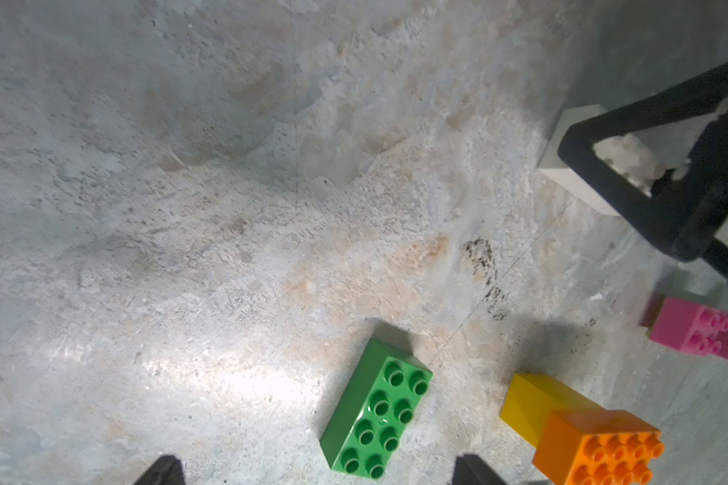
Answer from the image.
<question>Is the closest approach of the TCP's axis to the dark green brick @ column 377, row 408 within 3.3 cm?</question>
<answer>no</answer>
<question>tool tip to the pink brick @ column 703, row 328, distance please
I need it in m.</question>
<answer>It measures 0.292 m.</answer>
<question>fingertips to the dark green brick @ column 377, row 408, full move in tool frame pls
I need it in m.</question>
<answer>Shift 0.030 m right, 0.049 m down and 0.065 m forward.</answer>
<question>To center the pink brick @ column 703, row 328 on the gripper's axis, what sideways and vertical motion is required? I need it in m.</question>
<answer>The in-plane displacement from the gripper axis to the pink brick @ column 703, row 328 amounts to 0.259 m right and 0.047 m down.</answer>
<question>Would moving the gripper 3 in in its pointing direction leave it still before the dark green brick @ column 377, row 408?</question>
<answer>no</answer>
